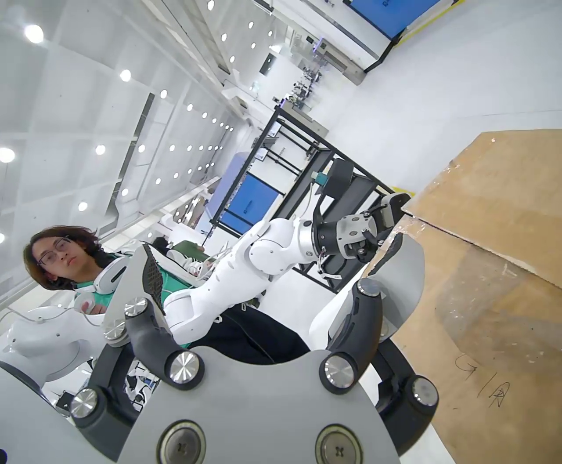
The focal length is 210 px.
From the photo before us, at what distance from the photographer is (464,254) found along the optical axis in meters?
0.164

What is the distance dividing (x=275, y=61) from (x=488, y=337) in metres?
5.561

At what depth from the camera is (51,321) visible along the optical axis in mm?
372

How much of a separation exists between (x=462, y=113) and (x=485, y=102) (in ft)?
0.467

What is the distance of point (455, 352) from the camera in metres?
0.138

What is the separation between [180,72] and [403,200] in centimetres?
477.2

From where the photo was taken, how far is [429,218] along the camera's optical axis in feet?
0.698

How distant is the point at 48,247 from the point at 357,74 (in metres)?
4.500

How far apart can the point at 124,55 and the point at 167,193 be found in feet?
9.685

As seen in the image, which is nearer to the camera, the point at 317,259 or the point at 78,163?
the point at 317,259

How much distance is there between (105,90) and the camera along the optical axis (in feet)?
9.089

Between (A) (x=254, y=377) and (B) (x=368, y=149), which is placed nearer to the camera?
(A) (x=254, y=377)

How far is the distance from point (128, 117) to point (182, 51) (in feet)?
4.883

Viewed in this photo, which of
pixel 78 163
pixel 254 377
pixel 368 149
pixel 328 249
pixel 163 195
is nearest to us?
pixel 254 377

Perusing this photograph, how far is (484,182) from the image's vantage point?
6.94 inches

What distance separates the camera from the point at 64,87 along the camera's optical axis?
7.542 ft

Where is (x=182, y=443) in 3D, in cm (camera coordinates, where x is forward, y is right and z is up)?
(4.5, -2.0, -4.9)

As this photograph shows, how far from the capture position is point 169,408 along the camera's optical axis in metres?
0.050

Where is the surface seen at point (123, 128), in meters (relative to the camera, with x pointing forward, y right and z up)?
(3.374, -2.459, 1.623)

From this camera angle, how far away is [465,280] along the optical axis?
155 mm

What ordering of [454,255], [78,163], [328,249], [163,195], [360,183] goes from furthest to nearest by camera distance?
[163,195], [78,163], [360,183], [328,249], [454,255]

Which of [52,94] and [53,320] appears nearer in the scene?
[53,320]

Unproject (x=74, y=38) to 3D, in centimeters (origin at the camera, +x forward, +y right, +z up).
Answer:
(208.7, -221.7, 212.2)
